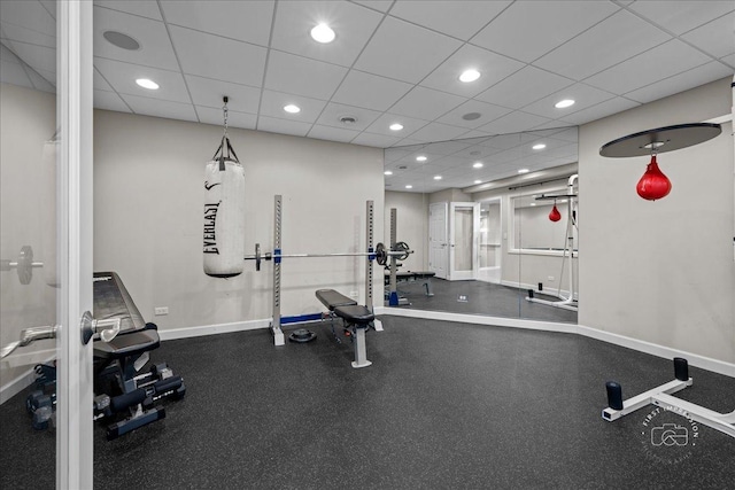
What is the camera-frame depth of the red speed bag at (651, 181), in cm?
236.5
